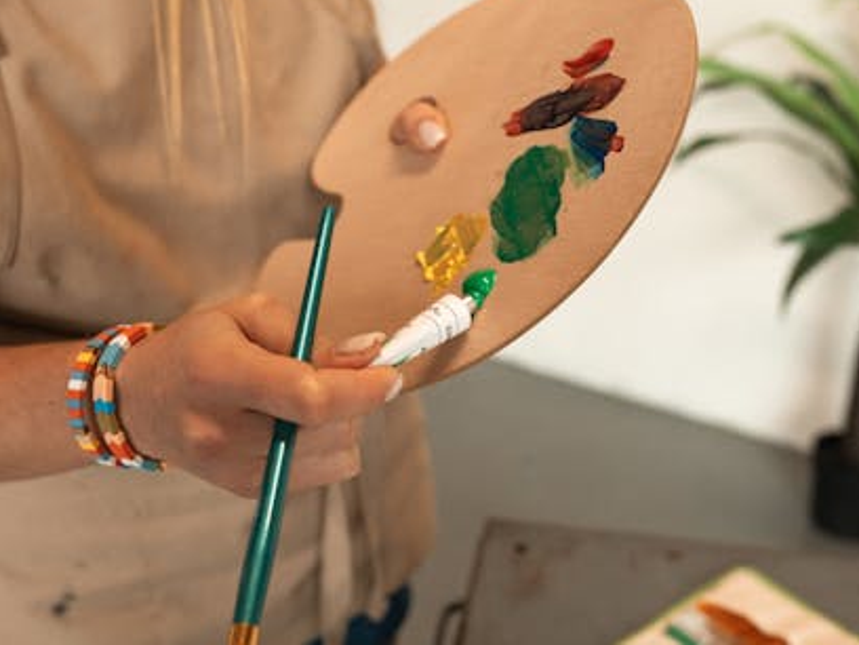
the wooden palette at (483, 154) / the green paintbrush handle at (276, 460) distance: 21.4 cm
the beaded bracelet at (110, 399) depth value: 78.9 cm
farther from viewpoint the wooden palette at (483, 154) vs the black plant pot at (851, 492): The black plant pot
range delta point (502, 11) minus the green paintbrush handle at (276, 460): 17.1 cm
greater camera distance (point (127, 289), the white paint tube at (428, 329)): Point (127, 289)
